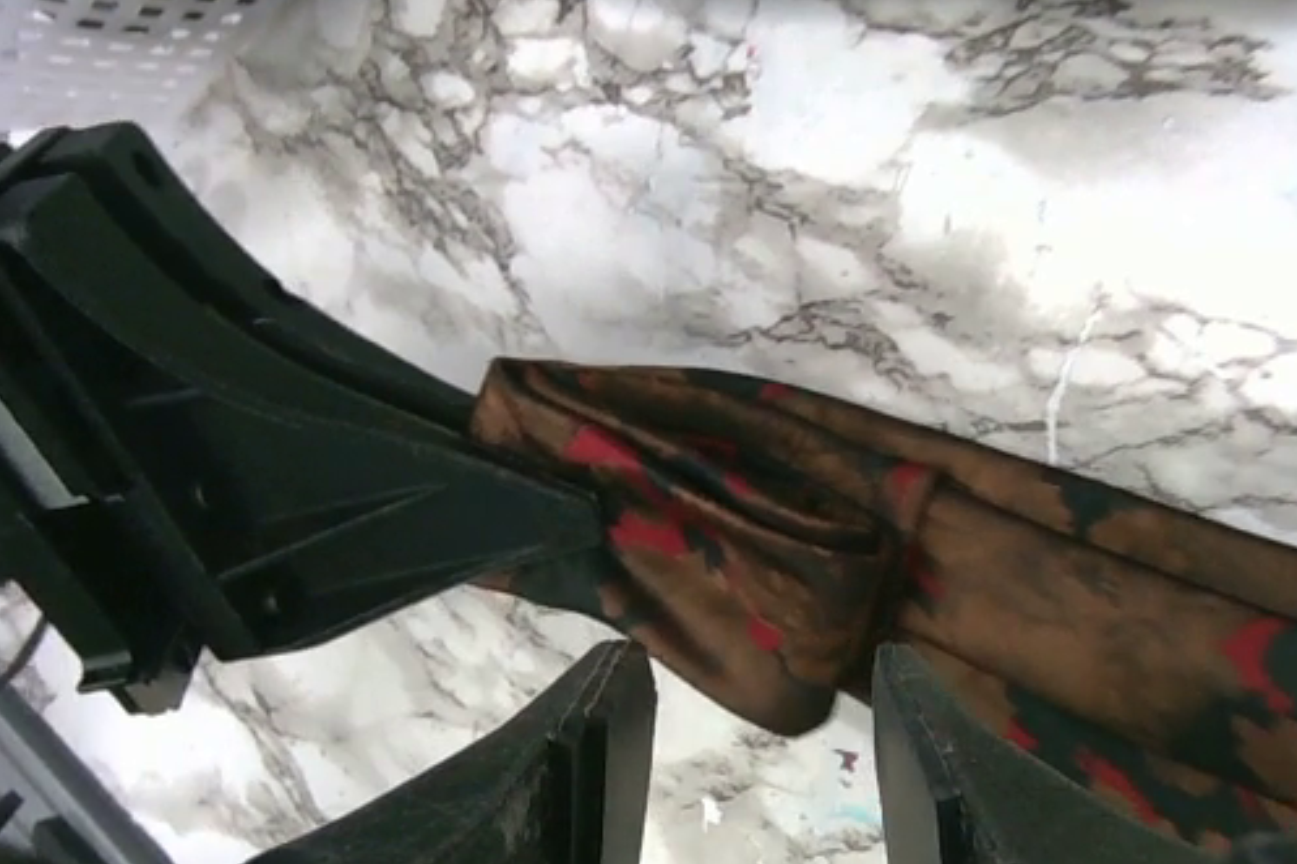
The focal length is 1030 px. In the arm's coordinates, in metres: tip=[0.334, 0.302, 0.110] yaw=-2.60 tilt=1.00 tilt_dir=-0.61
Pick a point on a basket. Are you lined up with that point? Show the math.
Basket: pixel (95, 9)
Spot straight below the gripper: (976, 628)
Gap right in the picture ~ -0.253 m
Gap up in the picture ~ 0.184 m
Picture right, in the arm's axes = (cos(yaw), sin(yaw)) = (cos(-2.60), sin(-2.60)) = (-0.857, -0.516)
Picture up, in the arm's axes = (-sin(yaw), cos(yaw)) = (0.516, -0.857)
Move = gap right * picture right + gap up * picture up = -0.253 * (-0.857, -0.516) + 0.184 * (0.516, -0.857) = (0.312, -0.027) m
Target = tip + move = (0.334, 0.302) + (0.312, -0.027) = (0.646, 0.275) m
Length of the move = sqrt(0.312**2 + (-0.027)**2) = 0.313 m
Lined up (within 0.02 m)? 0.313 >= 0.02, so no
